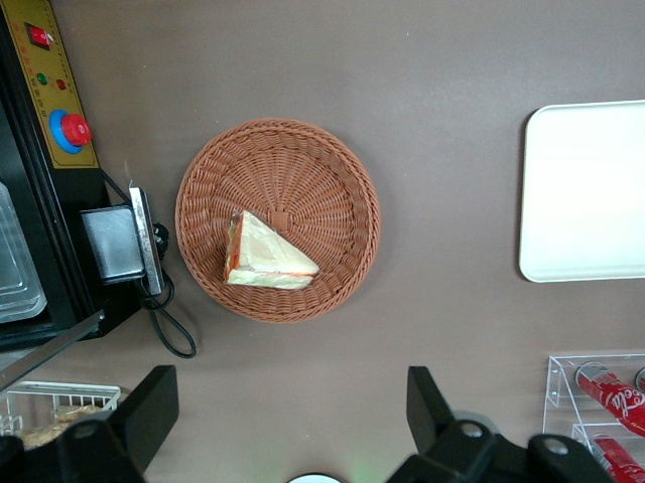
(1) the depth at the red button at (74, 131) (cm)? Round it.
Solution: 52 cm
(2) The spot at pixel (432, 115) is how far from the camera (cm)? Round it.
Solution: 57 cm
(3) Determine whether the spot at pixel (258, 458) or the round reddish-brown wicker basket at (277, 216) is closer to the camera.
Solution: The round reddish-brown wicker basket at (277, 216)
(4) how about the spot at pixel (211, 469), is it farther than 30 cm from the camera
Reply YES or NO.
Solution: YES
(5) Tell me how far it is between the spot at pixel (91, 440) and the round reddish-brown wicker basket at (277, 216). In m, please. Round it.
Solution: 0.50 m
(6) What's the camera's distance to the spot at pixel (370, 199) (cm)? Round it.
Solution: 54 cm
